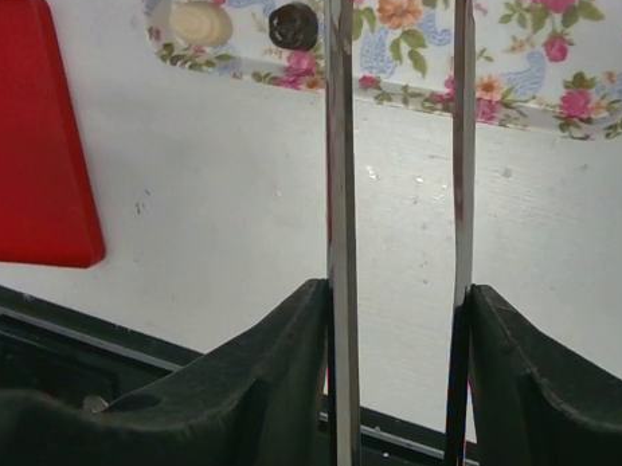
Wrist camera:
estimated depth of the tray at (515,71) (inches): 12
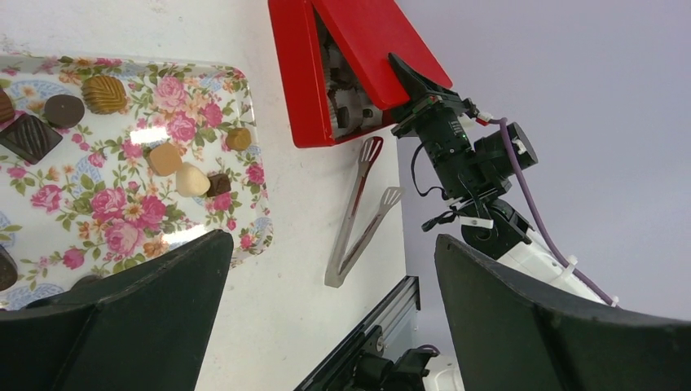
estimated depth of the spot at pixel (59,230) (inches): 10
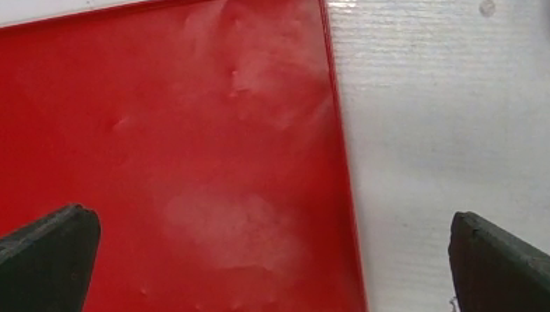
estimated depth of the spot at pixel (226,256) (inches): 11
